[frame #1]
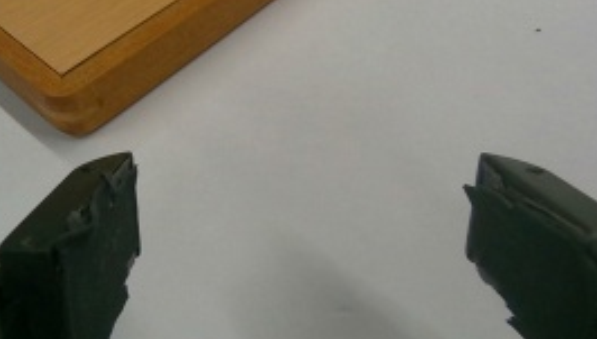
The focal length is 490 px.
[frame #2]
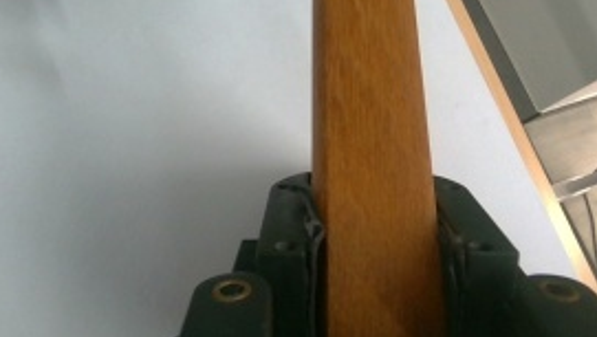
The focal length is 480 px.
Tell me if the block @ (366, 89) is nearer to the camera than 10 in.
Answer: yes
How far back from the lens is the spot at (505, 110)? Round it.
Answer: ~17 in
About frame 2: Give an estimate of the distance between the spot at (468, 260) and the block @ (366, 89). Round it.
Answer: ~2 in
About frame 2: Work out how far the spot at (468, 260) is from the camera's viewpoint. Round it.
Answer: ~3 in
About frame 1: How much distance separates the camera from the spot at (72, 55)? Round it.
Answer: ~6 in
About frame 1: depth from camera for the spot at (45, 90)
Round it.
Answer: ~6 in
